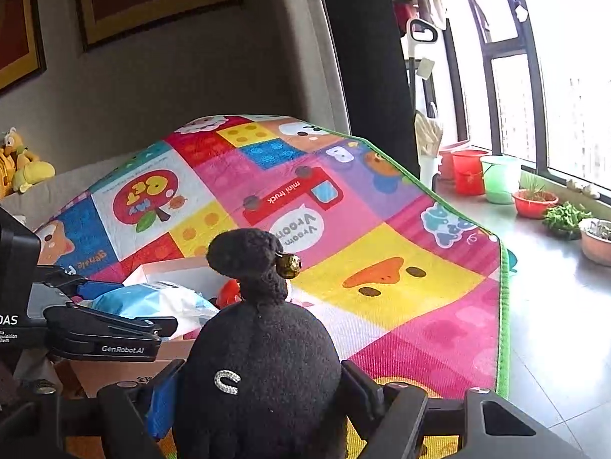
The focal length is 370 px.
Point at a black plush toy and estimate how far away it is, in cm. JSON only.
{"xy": [257, 402], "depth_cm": 10.1}
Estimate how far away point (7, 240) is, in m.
0.177
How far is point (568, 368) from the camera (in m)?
0.858
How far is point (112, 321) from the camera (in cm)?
25.5
